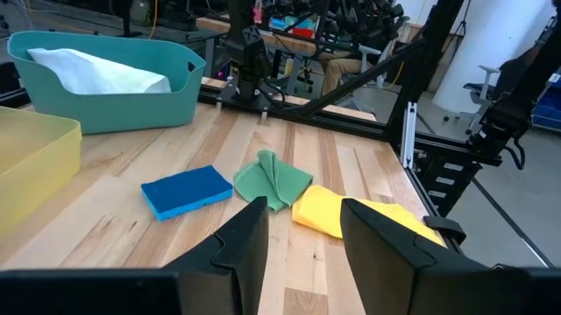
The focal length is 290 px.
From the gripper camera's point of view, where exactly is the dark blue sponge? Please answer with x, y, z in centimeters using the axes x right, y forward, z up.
[-12.0, 40.4, -3.8]
